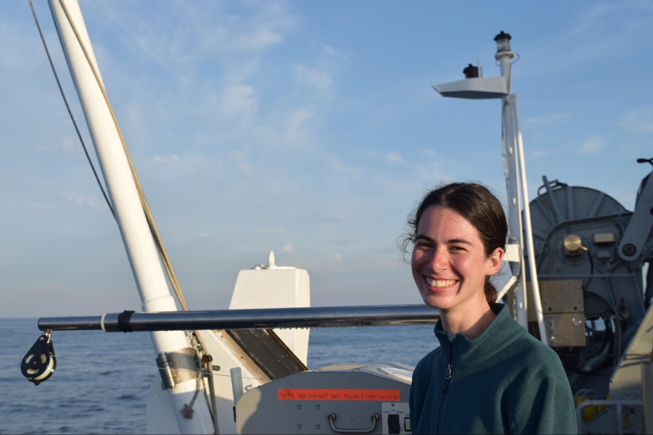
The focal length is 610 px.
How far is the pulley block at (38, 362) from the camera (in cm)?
259.8
